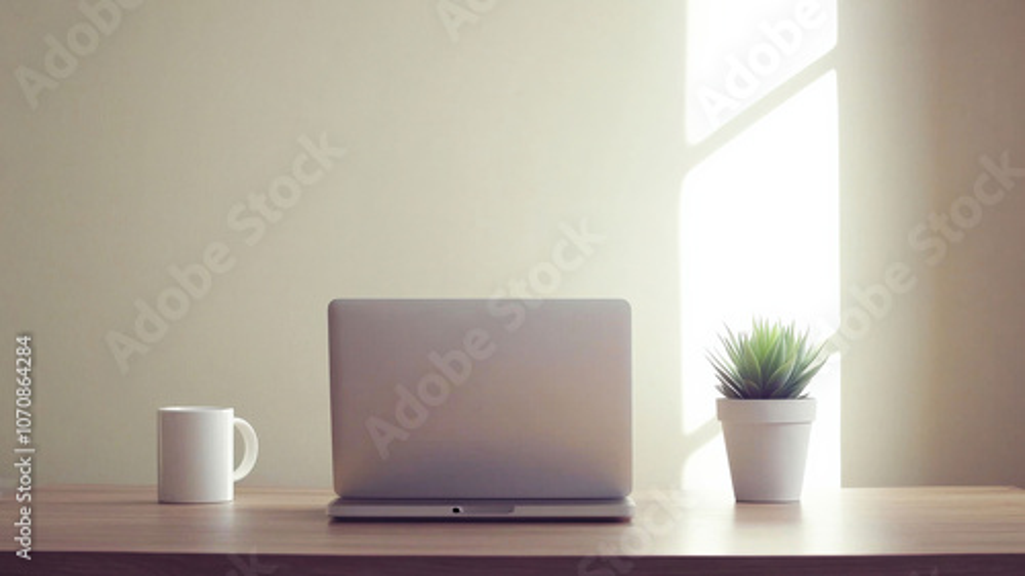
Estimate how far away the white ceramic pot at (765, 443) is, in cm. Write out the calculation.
Edges: (765, 399), (765, 503)
True size ≈ 15.1 cm
Apparent size = 503 − 399 = 104 px
Focal length ≈ 1210 px
Depth = focal length × true size / apparent size = 1210 × 15.1 / 104 = 175.7 cm
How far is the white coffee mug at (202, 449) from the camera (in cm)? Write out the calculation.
Edges: (157, 455), (258, 455)
True size ≈ 14.8 cm
Apparent size = 258 − 157 = 101 px
Depth = focal length × true size / apparent size = 1210 × 14.8 / 101 = 177.3 cm
